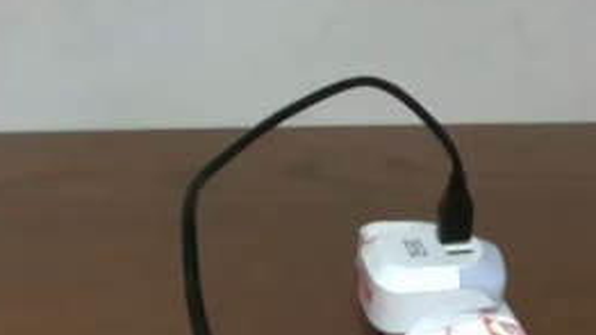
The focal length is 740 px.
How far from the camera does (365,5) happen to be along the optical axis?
60.3cm

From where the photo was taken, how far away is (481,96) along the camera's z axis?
2.142 feet

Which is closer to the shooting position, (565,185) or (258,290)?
(258,290)

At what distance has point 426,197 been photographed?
0.525m

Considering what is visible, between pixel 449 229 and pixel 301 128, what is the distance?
0.286 metres

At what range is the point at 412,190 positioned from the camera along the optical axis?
536 mm

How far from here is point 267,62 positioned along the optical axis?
2.013ft

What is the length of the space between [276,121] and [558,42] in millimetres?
255

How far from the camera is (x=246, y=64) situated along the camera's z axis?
2.008 feet

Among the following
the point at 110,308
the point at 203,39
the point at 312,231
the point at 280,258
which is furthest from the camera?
the point at 203,39

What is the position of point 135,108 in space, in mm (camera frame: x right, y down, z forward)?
(-131, -47, 615)

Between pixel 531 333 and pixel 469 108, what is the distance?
0.991ft

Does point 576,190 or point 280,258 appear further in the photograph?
point 576,190

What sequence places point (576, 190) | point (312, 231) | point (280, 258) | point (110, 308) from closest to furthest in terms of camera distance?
1. point (110, 308)
2. point (280, 258)
3. point (312, 231)
4. point (576, 190)

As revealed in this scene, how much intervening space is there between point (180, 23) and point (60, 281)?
0.245m

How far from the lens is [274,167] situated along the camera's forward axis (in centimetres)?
56.8

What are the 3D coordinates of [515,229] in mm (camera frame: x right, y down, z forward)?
(148, 42, 492)

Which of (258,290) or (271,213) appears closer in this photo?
(258,290)

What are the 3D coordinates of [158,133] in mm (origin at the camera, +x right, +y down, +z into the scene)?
(-114, -27, 623)

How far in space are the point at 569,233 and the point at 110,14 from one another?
374mm

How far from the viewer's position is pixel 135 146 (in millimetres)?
594

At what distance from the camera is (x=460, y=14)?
2.027ft

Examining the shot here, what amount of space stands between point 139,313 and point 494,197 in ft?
0.893
